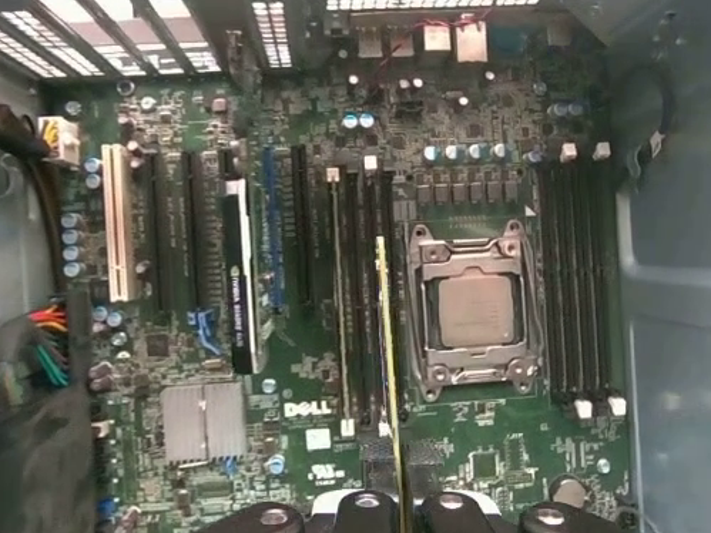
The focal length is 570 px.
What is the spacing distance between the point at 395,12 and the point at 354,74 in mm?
44

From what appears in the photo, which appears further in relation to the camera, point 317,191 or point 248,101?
point 317,191

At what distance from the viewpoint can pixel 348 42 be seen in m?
0.31

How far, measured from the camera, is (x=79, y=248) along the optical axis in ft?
1.03

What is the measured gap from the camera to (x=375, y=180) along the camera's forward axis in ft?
1.05

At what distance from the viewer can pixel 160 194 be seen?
316 mm

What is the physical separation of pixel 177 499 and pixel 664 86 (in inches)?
13.55

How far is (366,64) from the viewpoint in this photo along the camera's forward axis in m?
0.32

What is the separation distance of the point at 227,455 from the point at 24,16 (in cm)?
23.7

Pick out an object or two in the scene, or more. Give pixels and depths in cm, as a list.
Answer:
- silver square CPU socket (468, 308): 32.5 cm

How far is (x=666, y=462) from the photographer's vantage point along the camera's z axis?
0.31 m

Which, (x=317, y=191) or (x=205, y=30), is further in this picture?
(x=317, y=191)

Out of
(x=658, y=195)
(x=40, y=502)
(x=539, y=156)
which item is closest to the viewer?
(x=40, y=502)

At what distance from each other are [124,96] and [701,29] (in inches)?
11.68

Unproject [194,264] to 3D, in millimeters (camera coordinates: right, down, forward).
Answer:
(-89, -1, 314)

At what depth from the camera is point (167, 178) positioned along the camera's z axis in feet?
1.05

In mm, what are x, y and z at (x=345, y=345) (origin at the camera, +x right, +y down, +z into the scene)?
(-6, 45, 325)

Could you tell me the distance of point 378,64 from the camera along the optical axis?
319mm
